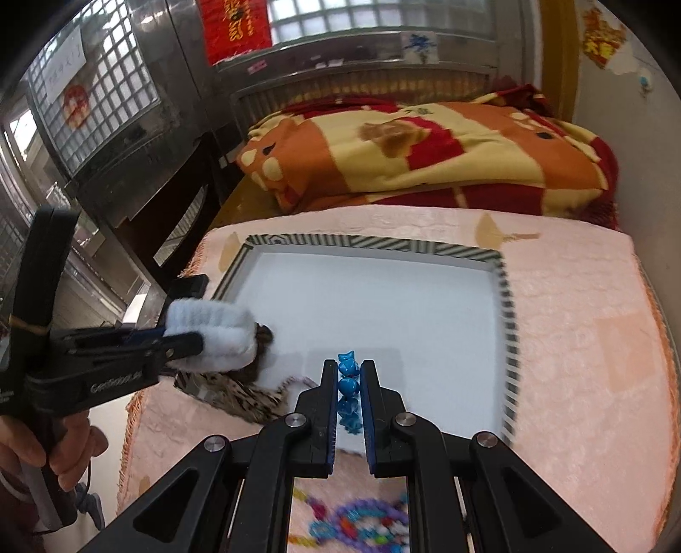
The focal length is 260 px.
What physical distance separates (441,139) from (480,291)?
215mm

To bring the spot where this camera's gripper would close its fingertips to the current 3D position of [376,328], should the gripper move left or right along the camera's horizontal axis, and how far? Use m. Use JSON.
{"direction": "right", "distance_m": 0.034}

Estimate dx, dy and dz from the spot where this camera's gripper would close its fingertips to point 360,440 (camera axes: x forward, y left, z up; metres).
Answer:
(0.080, -0.014, -0.088)

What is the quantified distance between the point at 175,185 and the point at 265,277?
33.0cm

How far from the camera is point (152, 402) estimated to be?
0.842 ft

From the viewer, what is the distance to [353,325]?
27.6 centimetres

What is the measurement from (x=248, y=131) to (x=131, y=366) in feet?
2.104

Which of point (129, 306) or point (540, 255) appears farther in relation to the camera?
point (129, 306)

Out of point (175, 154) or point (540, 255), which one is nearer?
point (540, 255)

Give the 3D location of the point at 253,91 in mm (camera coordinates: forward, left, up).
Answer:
(446, 212, 495)

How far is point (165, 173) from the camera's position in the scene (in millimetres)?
616

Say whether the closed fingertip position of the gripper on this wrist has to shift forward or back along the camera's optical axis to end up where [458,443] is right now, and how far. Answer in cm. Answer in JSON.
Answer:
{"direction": "back", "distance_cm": 6.3}

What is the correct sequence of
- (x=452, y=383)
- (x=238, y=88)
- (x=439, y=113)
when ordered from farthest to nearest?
(x=238, y=88) → (x=439, y=113) → (x=452, y=383)

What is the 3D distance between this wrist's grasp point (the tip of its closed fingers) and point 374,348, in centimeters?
13.2

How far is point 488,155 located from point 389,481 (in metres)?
0.393

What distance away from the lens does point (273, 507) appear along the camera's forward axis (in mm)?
42

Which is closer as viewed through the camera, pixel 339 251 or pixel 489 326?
pixel 489 326

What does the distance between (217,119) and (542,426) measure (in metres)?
0.842

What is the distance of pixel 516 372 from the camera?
0.182 meters

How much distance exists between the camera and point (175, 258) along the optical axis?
0.473 m

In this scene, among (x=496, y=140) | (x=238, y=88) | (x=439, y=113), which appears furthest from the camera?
(x=238, y=88)

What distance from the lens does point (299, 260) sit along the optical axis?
341 mm

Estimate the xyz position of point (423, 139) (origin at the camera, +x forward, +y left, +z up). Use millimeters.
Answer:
(302, -111, 223)

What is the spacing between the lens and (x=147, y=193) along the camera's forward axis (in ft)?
2.191

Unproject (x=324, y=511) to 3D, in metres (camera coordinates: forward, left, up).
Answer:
(0.174, 0.016, -0.183)

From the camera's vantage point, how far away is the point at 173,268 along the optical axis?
1.526 feet

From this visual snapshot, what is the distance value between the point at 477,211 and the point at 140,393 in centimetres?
53.3
